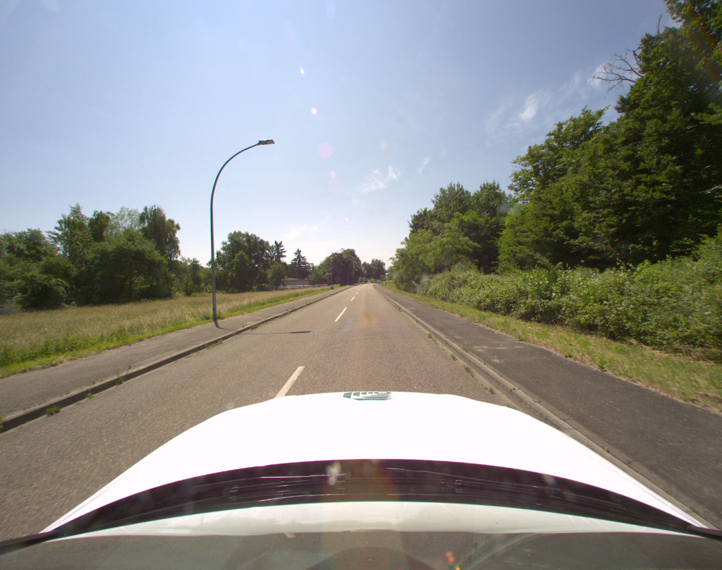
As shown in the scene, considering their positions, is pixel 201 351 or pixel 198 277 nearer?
pixel 201 351

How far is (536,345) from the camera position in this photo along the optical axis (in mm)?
6004

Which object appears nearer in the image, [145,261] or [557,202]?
[557,202]

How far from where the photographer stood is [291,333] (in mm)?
9010

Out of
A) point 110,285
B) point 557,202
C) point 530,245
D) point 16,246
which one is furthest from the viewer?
point 16,246

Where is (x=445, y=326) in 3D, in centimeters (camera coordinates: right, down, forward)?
(253, 122, 882)

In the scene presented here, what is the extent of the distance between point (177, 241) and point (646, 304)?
241 ft

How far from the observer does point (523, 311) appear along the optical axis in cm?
1096

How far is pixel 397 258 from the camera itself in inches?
1747

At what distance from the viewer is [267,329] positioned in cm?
1019

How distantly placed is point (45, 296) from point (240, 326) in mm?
42283

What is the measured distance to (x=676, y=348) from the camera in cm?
592

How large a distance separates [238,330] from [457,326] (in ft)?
23.0

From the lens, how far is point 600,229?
1670cm

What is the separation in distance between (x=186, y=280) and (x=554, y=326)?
75.6 metres

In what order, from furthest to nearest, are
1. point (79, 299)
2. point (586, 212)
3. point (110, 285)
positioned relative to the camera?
point (110, 285)
point (79, 299)
point (586, 212)

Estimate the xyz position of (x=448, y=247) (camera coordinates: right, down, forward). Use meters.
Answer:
(9.16, -3.87, 30.85)

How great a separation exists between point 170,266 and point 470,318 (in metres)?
68.1

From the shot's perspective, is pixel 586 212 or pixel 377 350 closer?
pixel 377 350

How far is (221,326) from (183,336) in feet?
6.30

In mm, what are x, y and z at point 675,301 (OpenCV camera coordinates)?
(6830, 357, 6370)

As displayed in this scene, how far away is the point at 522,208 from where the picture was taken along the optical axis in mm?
28924

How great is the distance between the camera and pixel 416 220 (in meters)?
66.1
